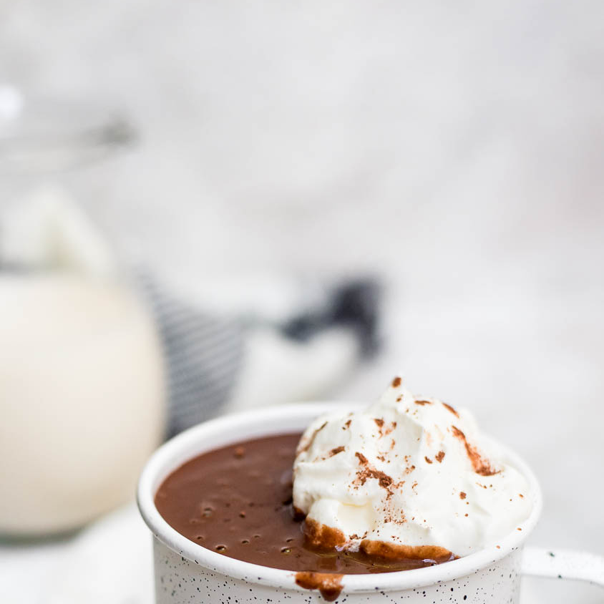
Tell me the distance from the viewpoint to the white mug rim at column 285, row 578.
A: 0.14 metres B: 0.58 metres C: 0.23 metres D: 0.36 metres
D

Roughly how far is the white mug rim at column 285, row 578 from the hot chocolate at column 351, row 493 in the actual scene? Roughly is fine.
0.03 metres

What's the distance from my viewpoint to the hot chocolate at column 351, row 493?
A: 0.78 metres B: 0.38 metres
B

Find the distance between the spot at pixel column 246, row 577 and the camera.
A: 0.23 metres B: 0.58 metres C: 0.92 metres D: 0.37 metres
D

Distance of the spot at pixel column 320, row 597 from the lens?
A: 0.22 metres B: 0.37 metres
B

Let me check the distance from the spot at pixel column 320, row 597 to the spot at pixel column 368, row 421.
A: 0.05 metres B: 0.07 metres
A

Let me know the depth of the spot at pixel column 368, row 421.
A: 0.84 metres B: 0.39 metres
B

